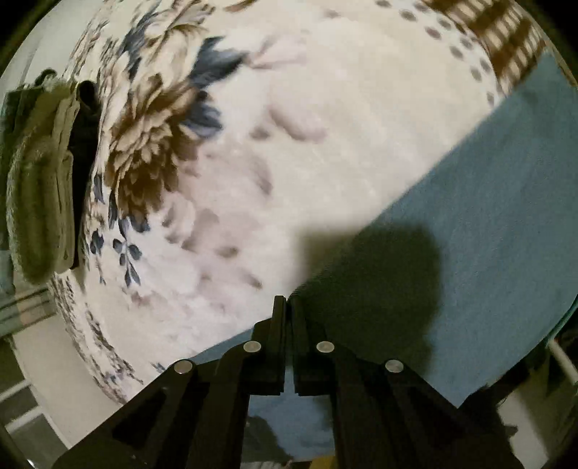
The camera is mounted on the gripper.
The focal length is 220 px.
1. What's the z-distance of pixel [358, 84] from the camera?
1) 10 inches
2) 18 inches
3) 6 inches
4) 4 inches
4)
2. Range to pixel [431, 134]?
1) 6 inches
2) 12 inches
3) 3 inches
3)
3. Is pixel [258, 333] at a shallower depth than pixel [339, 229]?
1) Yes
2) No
1)
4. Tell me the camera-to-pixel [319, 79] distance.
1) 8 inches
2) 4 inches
2)
